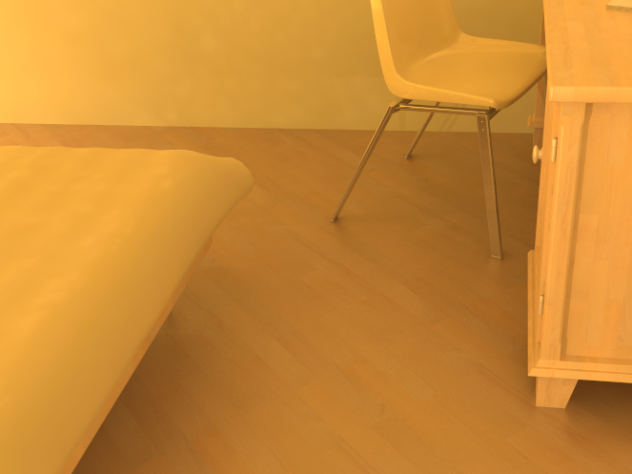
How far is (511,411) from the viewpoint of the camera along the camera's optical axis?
177 cm

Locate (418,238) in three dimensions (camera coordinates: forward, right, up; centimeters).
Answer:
(243, 30, -1)

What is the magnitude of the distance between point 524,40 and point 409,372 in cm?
145

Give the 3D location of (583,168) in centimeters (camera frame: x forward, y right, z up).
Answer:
(151, 48, 12)

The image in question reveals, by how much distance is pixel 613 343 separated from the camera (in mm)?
1685

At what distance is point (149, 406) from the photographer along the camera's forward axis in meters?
1.88

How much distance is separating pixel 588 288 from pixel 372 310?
643mm

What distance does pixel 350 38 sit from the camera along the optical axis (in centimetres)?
300

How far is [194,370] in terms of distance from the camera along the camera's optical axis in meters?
1.98

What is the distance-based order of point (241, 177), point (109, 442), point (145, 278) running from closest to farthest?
1. point (145, 278)
2. point (109, 442)
3. point (241, 177)

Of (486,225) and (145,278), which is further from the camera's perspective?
(486,225)

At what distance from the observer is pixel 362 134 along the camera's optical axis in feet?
10.2

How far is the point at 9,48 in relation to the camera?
10.8 feet

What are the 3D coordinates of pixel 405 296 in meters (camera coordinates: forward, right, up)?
(2.18, 0.23, -0.15)

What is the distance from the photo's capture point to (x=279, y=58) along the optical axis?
10.1ft

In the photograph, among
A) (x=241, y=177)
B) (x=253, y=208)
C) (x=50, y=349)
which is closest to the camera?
(x=50, y=349)

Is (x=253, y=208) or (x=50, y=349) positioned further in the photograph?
(x=253, y=208)

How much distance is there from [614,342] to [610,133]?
46 cm

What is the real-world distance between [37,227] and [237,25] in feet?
5.03

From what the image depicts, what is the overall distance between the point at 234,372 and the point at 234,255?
0.54m

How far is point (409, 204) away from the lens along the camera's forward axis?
2.62m

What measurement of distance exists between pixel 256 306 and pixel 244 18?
1281 mm
